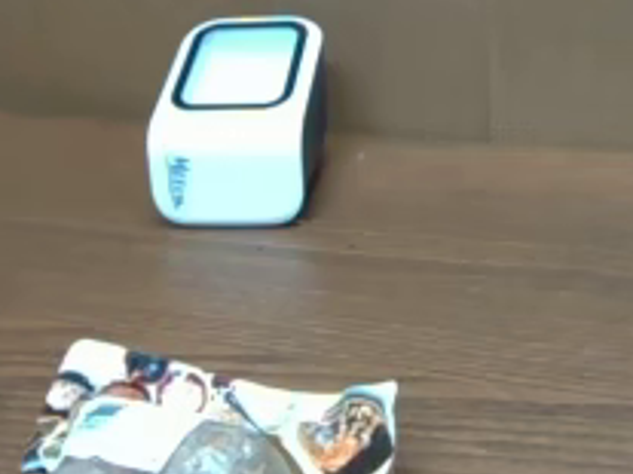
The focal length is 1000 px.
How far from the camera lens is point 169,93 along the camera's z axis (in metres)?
0.581

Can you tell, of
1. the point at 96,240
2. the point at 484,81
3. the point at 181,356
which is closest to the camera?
the point at 181,356

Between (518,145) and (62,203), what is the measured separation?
292mm

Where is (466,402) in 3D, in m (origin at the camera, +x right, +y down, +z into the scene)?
(0.063, 0.068, 0.412)

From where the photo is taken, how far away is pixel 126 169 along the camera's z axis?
667 millimetres

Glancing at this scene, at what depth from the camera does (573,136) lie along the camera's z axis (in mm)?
627

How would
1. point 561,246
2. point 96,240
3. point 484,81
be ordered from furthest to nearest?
point 484,81 → point 96,240 → point 561,246

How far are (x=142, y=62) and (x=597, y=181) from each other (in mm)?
351

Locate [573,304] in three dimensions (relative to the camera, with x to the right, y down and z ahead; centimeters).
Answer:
(12.2, 3.1, 46.5)

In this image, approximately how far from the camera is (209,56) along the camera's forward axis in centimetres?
59.8

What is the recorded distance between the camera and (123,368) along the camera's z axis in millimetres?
402

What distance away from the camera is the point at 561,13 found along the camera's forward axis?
592mm

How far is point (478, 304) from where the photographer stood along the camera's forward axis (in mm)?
475

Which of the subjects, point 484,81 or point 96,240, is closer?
point 96,240

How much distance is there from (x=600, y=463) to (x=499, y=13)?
1.074ft

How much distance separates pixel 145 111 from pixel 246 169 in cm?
23.0

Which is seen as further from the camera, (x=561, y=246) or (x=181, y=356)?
(x=561, y=246)

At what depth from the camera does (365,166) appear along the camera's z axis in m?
0.631

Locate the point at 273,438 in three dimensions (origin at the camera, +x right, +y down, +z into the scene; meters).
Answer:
(-0.015, 0.072, 0.363)

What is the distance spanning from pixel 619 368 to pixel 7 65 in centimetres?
56.4

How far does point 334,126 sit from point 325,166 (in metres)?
0.068

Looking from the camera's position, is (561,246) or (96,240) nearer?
(561,246)

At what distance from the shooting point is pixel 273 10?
0.672 metres
